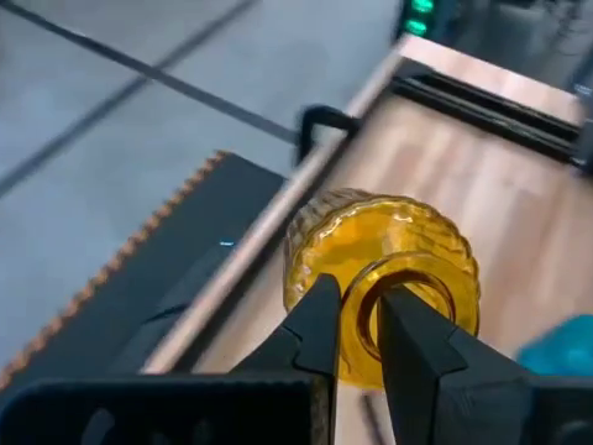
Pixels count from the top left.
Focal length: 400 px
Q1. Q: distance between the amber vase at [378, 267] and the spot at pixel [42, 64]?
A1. They're about 2432 mm apart.

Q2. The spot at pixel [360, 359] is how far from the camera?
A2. About 98 mm from the camera.

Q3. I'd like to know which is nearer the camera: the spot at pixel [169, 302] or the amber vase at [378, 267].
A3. the amber vase at [378, 267]

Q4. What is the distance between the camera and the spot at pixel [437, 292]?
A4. Somewhere near 104 mm.

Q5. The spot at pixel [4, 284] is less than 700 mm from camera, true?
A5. Nope.

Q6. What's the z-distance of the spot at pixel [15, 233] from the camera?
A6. 1508 mm.

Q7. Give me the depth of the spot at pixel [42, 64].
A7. Close to 2033 mm.

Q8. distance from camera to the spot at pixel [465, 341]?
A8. 66 mm from the camera.

